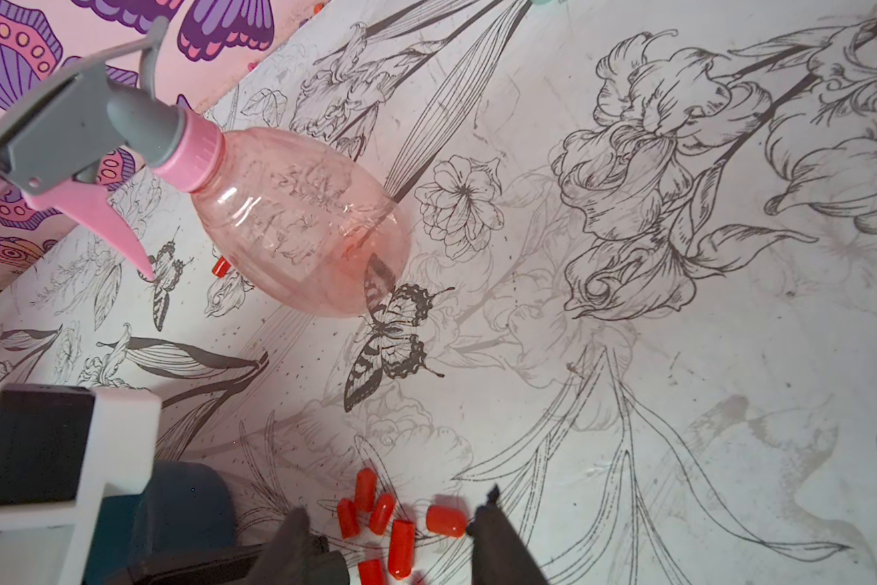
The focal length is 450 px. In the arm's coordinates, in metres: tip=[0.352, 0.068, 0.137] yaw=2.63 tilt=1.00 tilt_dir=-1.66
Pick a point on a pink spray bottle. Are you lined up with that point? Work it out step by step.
Pink spray bottle: pixel (299, 217)
Going straight down, the gripper lands at: (552, 511)
Gap right in the image ~ -0.079 m
Gap up in the image ~ 0.116 m
Image right, in the arm's axes = (cos(yaw), sin(yaw)) = (cos(2.63), sin(2.63)) = (-0.872, 0.490)
Image up, in the arm's axes = (-sin(yaw), cos(yaw)) = (-0.490, -0.872)
Move = gap right * image right + gap up * image up = -0.079 * (-0.872, 0.490) + 0.116 * (-0.490, -0.872) = (0.012, -0.140) m
Target = tip + move = (0.352, 0.068) + (0.012, -0.140) = (0.364, -0.072) m
Distance to move = sqrt(0.012**2 + (-0.140)**2) = 0.141 m
Lined up (within 0.02 m)? 0.141 >= 0.02, so no
